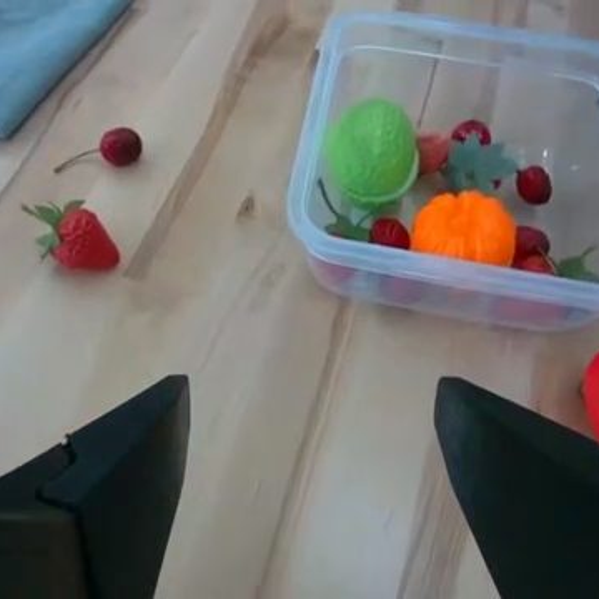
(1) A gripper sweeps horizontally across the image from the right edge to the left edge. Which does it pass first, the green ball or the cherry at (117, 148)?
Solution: The green ball
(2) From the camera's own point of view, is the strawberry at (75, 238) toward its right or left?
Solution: Left
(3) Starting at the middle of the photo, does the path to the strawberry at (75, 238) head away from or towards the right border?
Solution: Away from
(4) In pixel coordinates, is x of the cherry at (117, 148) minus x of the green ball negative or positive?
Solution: Negative
